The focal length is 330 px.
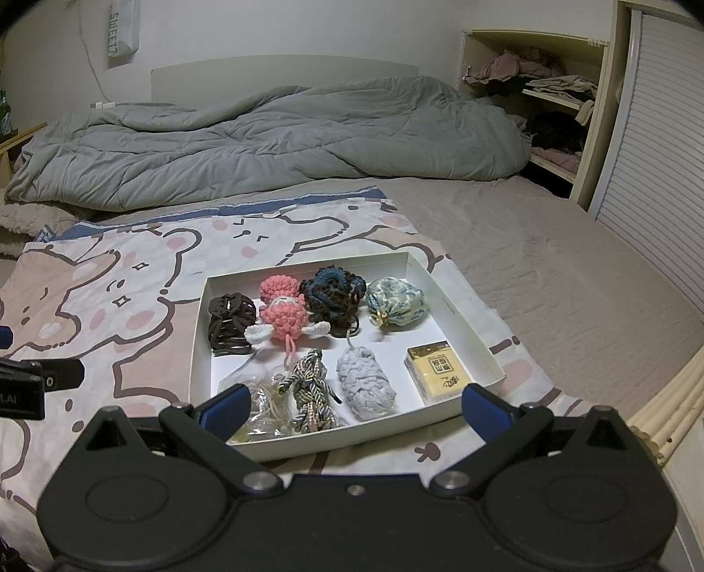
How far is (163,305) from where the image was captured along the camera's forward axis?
45.0 cm

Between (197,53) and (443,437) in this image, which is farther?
(197,53)

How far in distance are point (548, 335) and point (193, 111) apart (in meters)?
1.349

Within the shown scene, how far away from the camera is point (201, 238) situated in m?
0.604

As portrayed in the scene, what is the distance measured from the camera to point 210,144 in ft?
2.815

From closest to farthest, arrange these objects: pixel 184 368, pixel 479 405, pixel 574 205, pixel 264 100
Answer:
1. pixel 479 405
2. pixel 184 368
3. pixel 574 205
4. pixel 264 100

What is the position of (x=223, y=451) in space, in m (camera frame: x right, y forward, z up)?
(-0.030, 0.063, -0.032)

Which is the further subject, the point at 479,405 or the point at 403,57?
the point at 403,57

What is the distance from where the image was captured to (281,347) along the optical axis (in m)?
0.407

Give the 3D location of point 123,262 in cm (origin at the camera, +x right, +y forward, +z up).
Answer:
(-46.9, 52.9, 8.9)

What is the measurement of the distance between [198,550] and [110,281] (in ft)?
2.079

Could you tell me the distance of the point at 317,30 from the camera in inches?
39.07

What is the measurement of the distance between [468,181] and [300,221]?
64.5 centimetres

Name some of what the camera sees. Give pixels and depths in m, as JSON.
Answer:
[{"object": "white box", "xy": [458, 317], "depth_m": 0.404}]

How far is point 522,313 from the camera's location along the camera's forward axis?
0.515 meters

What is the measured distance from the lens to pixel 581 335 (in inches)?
18.36

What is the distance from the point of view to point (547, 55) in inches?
38.89

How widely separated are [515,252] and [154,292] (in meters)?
0.722
